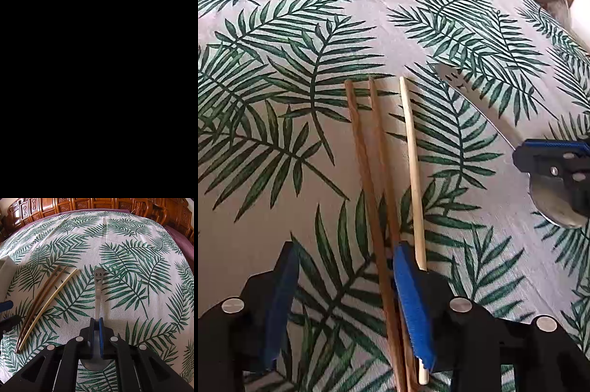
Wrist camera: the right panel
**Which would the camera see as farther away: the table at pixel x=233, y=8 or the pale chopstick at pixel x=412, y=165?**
The table is farther.

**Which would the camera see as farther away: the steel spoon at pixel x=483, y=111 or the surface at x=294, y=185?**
The steel spoon at pixel x=483, y=111 is farther.

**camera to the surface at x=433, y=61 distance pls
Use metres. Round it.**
Roughly 0.22 m from the viewpoint.

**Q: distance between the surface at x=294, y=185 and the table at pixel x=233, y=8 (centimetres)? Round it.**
I get 20 cm.

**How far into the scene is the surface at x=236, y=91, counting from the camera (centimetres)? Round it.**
17 cm or so.

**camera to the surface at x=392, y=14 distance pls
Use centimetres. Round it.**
About 24 cm from the camera.

